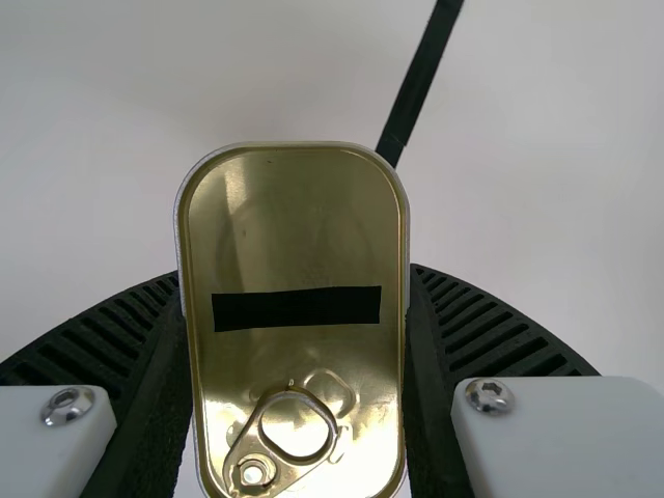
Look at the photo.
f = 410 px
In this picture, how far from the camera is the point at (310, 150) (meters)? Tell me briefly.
The point at (310, 150) sits 0.095 m from the camera.
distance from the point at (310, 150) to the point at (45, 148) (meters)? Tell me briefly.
The straight-line distance between the point at (310, 150) and the point at (45, 148) is 0.224 m.
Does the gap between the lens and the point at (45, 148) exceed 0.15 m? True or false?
true
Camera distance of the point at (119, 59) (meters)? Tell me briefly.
Looking through the camera, the point at (119, 59) is about 0.247 m away.
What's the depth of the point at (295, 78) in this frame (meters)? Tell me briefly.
The point at (295, 78) lies at roughly 0.266 m from the camera.
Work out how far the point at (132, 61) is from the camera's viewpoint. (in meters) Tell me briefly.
The point at (132, 61) lies at roughly 0.248 m from the camera.
